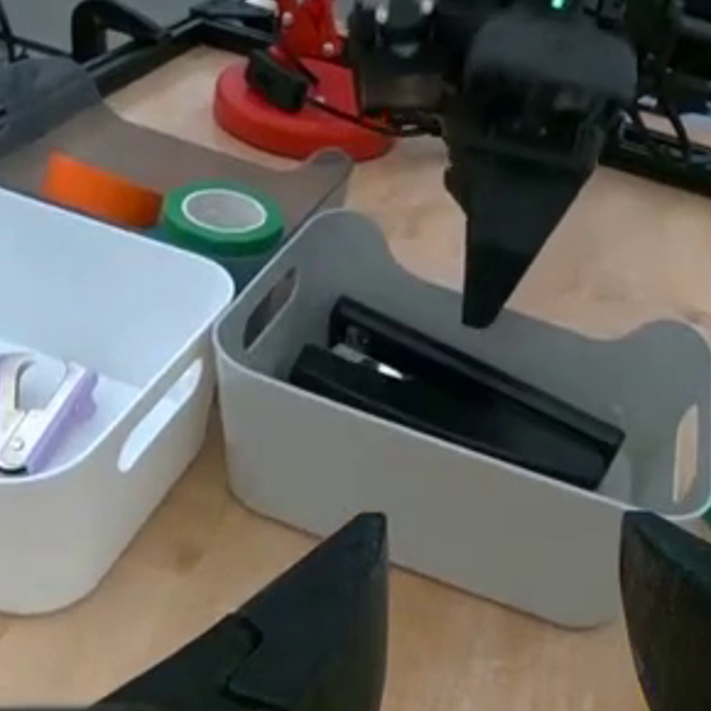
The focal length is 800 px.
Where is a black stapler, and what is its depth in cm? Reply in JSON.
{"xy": [459, 403], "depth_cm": 37.0}
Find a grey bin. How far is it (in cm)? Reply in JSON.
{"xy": [471, 481], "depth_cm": 28.3}
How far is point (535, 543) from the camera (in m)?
0.30
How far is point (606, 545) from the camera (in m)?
0.29
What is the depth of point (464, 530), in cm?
30.2
